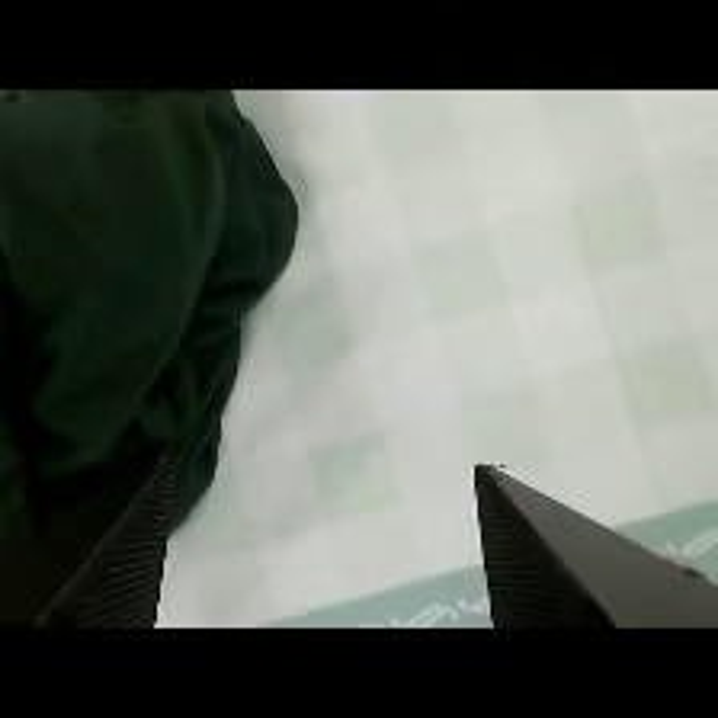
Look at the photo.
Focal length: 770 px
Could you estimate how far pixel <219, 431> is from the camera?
0.392 metres
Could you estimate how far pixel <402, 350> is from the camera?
0.382 metres
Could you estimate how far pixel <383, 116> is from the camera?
0.378 metres
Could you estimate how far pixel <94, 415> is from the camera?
0.347 metres
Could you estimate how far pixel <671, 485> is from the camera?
0.371 metres
